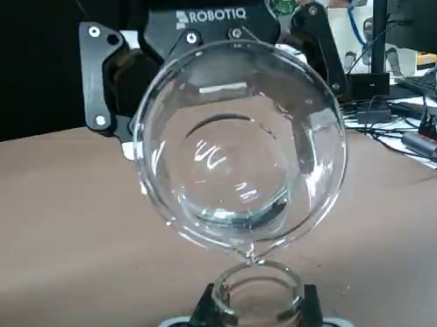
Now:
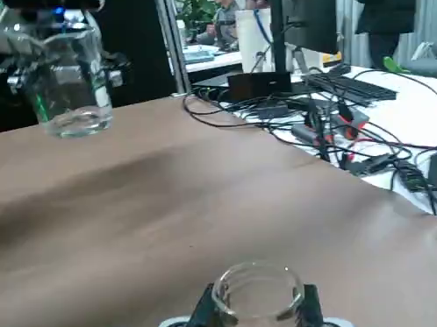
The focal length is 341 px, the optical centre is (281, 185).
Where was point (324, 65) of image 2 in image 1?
[417, 67]
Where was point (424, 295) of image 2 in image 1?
out of view
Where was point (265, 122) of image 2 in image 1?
[367, 127]
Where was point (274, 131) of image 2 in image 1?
[380, 138]
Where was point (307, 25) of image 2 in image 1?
[412, 24]
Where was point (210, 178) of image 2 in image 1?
hidden
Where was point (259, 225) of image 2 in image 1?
[392, 248]
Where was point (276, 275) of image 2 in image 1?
moved
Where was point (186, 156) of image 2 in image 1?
hidden
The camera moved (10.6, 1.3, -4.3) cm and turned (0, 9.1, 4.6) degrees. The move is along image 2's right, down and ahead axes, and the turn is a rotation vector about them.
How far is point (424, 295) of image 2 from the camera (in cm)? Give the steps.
Match in image 1: out of view, so can't triangulate
Depth ≈ 34.4 cm
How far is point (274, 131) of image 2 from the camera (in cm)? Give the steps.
Match in image 1: (380, 138)
Lens distortion: small
With the camera's turn undone = (380, 138) rotated by (0, -9.1, -4.6) degrees = (320, 134)
Parallax in x = 320 − 274 = 46 px
Pixels from centre = 320 − 281 = 39 px
Depth = (focal length × move right − pixels from centre × move ahead) / parallax = (341 × 10.6 − 39 × (-4.3)) / 46 = (3614.6 − (-167.7)) / 46 = 3782.3 / 46 = 82.2 cm
